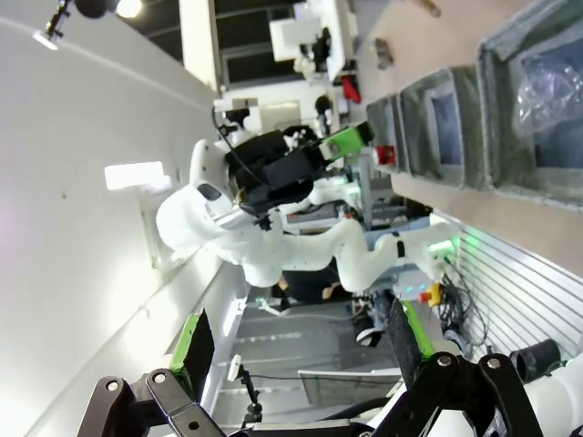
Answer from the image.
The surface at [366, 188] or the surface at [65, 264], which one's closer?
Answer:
Between the surface at [65, 264] and the surface at [366, 188], the one that comes first in depth is the surface at [65, 264].
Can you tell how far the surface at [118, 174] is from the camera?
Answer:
The distance from the camera to the surface at [118, 174] comes out to 2.51 m.
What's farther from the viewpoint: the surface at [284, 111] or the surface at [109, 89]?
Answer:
Of the surface at [284, 111] and the surface at [109, 89], the one sitting further away is the surface at [284, 111].
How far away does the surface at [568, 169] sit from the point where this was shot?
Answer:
The distance from the camera to the surface at [568, 169] is 0.31 m.
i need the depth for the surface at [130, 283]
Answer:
Relative to the camera, the surface at [130, 283] sits at a depth of 2.46 m.
